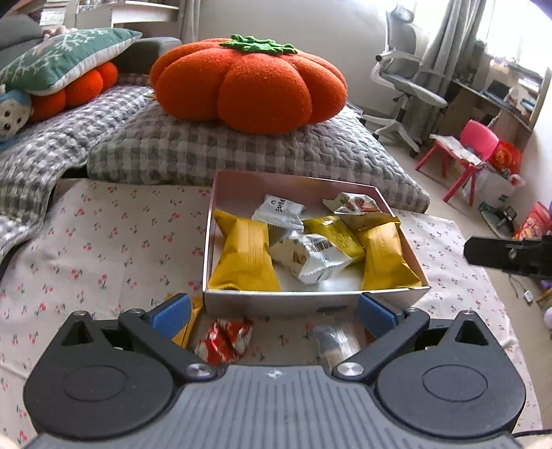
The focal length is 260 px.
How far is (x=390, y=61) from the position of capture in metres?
1.32

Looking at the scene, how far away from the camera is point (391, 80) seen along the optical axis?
138.4 cm

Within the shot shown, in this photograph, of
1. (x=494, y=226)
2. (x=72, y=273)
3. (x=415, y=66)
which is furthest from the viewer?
(x=415, y=66)

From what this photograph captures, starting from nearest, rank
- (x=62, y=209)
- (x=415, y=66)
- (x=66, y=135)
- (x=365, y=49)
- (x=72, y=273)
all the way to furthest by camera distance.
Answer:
(x=72, y=273) → (x=62, y=209) → (x=66, y=135) → (x=415, y=66) → (x=365, y=49)

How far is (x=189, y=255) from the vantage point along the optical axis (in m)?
0.29

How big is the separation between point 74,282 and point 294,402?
0.973 feet

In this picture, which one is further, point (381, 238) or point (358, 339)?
point (381, 238)

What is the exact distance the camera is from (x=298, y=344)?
9.35 inches

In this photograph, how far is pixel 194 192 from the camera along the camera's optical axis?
0.36 metres

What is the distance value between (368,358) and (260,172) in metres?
0.32

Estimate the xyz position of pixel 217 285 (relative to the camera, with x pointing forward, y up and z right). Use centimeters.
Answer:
(22.8, -4.6, -5.1)

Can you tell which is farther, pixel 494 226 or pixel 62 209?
pixel 494 226

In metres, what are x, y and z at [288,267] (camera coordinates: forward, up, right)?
(0.291, -0.037, 0.017)

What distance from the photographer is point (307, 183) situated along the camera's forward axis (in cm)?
37.3

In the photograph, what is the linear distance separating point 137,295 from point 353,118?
2.028ft

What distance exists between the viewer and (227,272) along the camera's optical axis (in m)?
0.24

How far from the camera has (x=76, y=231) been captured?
0.28 meters

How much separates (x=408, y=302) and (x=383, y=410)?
269 mm

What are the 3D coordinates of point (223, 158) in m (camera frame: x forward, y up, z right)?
(0.374, 0.117, -0.076)

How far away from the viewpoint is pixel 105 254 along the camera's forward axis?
26.6 centimetres

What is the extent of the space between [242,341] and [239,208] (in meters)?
0.20

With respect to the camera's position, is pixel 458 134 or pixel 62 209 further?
pixel 458 134

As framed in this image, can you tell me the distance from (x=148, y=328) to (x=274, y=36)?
221.7cm
